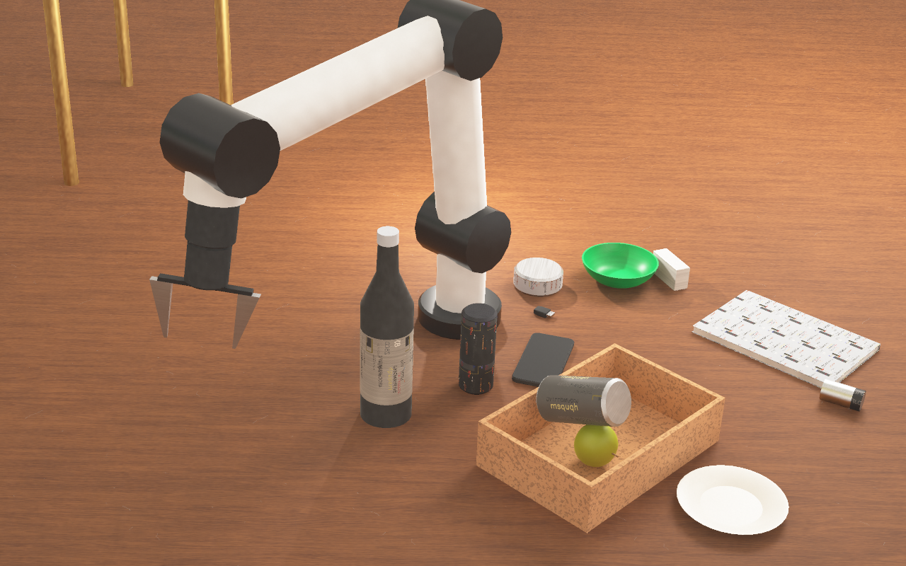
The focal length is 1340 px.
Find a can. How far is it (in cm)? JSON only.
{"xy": [538, 276], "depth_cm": 228.6}
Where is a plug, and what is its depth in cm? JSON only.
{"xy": [543, 312], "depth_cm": 223.2}
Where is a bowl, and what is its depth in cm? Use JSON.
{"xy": [619, 264], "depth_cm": 239.2}
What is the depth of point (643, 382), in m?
2.001
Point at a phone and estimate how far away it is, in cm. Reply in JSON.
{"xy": [542, 359], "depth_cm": 210.7}
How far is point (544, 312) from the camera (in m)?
2.232
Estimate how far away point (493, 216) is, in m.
2.092
